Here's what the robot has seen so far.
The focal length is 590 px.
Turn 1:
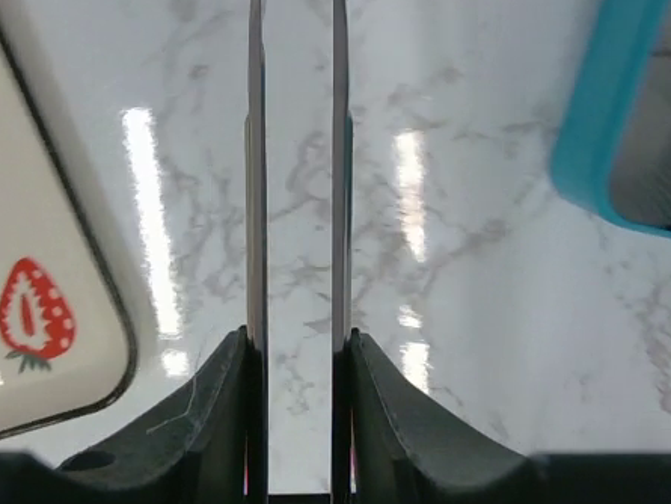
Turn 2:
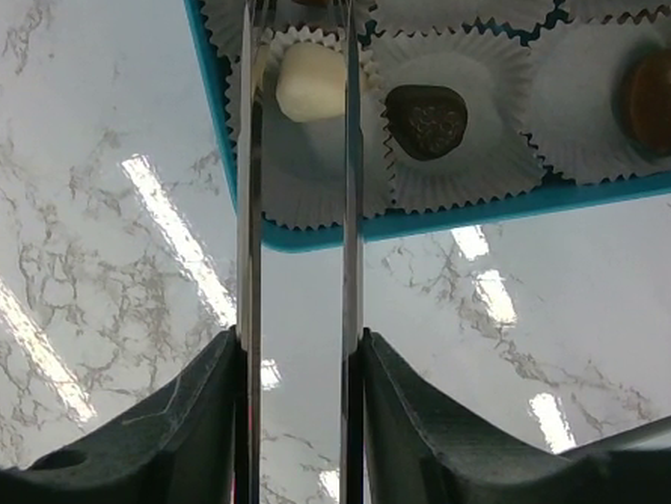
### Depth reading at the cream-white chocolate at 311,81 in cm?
21.9 cm

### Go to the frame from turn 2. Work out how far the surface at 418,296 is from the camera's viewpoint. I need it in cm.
27.9 cm

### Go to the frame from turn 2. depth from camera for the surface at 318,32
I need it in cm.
21.2 cm

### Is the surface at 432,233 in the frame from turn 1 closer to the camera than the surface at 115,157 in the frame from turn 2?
no

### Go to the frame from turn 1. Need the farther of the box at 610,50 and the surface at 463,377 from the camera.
the surface at 463,377

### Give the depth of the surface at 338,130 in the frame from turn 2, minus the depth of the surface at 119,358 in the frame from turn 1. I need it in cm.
-7.8 cm

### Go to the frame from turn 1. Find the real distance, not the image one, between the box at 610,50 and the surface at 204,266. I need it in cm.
22.2 cm

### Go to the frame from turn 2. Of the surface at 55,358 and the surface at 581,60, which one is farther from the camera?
the surface at 55,358

